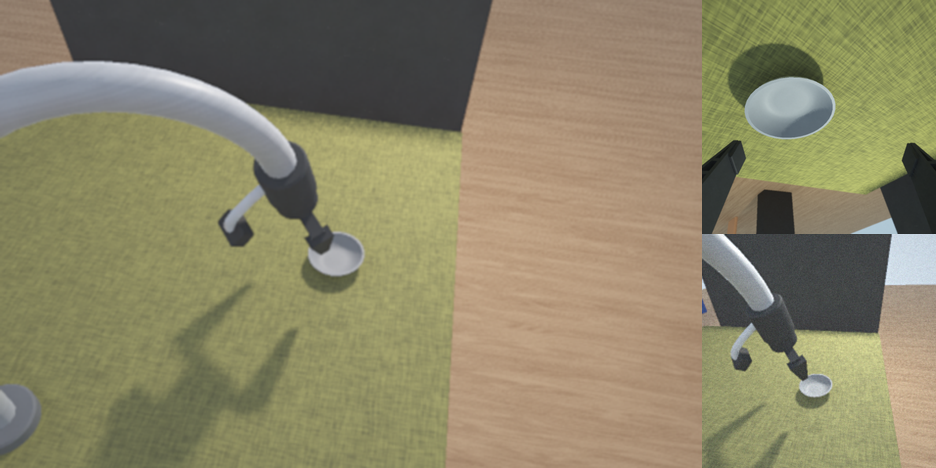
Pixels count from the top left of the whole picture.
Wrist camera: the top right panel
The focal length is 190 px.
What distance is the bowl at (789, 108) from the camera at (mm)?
218mm
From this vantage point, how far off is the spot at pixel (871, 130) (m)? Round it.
0.29m
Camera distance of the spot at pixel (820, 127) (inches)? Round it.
9in
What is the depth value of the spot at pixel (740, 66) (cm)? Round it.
17cm
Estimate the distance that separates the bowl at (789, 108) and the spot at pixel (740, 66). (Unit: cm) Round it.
7cm
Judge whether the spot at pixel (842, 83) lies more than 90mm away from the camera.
Yes
